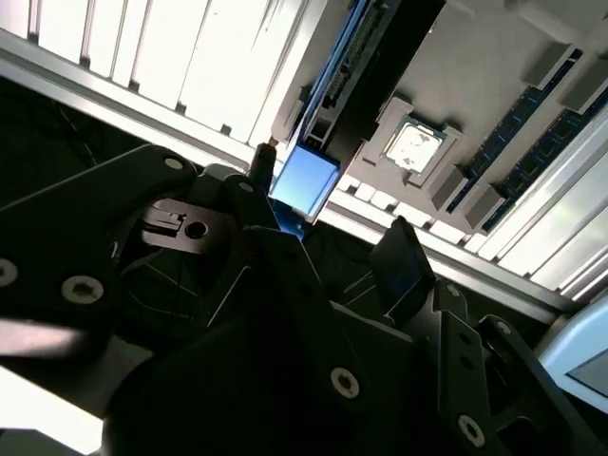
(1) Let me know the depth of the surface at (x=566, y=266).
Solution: 36.1 cm.
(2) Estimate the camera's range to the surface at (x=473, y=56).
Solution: 26.3 cm.
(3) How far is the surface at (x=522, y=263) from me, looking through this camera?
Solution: 36.3 cm.
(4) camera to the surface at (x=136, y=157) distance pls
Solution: 9.7 cm.
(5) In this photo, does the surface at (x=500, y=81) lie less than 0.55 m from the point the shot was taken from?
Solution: Yes.
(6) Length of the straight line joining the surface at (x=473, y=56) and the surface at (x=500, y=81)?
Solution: 2.8 cm.
